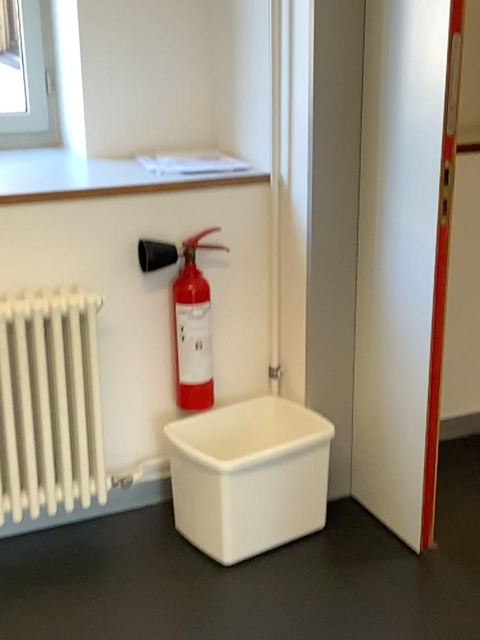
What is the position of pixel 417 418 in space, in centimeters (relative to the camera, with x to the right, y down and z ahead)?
(48, 27, 288)

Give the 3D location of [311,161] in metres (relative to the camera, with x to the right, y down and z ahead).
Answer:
(0.19, -0.42, 2.89)

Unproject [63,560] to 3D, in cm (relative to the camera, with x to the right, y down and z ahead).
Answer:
(-47, 65, 293)

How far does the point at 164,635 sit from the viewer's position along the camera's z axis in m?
2.58

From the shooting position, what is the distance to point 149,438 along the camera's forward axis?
304cm

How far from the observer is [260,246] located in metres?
3.14

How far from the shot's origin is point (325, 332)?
3014 millimetres

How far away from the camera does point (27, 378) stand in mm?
2825

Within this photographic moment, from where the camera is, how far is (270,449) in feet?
9.44

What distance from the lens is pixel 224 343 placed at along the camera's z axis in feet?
10.5

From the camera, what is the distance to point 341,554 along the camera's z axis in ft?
9.59

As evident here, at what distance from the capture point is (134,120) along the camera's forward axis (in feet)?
11.0
